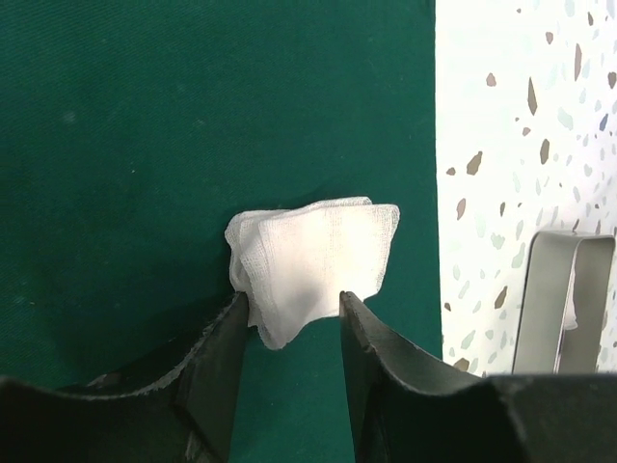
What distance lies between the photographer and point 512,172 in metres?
0.261

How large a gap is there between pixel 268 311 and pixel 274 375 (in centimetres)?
4.1

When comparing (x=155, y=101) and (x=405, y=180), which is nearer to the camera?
(x=155, y=101)

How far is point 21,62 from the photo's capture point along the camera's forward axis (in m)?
0.101

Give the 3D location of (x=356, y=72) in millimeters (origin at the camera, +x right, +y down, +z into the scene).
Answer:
(19, -72, 167)

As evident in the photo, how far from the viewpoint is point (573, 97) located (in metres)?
0.300

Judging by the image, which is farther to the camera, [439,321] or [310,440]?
[439,321]

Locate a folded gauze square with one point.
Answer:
(313, 256)

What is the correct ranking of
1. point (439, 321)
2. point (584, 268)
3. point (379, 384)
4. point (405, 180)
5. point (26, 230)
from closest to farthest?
point (379, 384) < point (26, 230) < point (405, 180) < point (439, 321) < point (584, 268)

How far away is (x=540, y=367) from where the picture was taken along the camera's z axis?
28.5 cm

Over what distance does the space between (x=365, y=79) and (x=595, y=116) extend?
0.902ft

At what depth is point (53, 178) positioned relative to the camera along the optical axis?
10.9 cm

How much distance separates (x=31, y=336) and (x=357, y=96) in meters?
0.151

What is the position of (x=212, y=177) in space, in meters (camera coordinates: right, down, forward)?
(-0.037, -0.021, 0.137)

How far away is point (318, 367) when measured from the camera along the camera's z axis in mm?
180

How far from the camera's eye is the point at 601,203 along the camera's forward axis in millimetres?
363

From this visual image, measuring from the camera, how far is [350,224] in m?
0.161

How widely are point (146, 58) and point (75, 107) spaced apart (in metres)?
0.027
